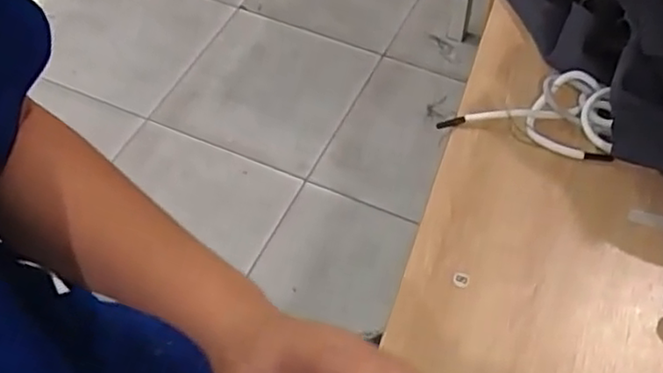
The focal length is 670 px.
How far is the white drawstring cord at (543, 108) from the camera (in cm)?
52.8
